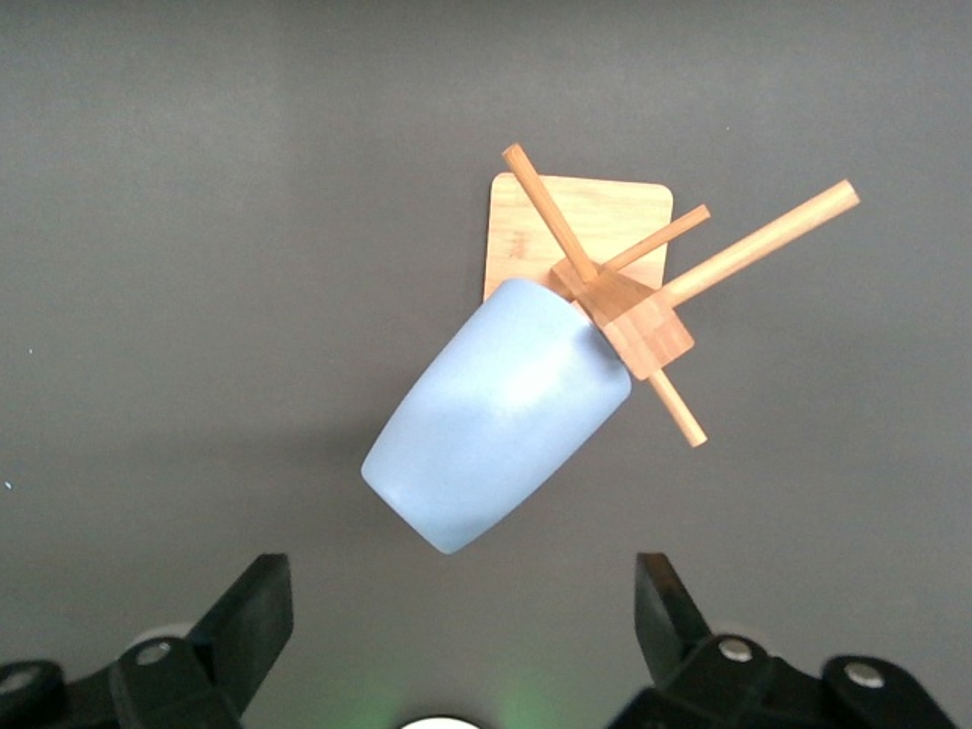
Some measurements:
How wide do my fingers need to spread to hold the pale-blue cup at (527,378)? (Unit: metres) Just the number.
0.069
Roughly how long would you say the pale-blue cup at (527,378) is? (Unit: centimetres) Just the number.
10.8
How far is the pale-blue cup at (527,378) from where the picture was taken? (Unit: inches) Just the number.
9.3
